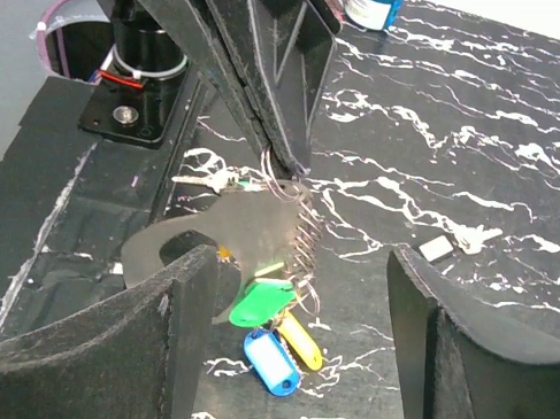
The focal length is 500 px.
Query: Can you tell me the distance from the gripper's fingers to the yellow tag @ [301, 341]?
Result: approx. 8.3 inches
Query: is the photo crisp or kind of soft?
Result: a bit soft and grainy
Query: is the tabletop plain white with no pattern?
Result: no, it's black with white marbling
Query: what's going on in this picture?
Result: a dark gripper is holding up a bunch of keys with colourful tags over a marble-patterned surface, with a few other items around.
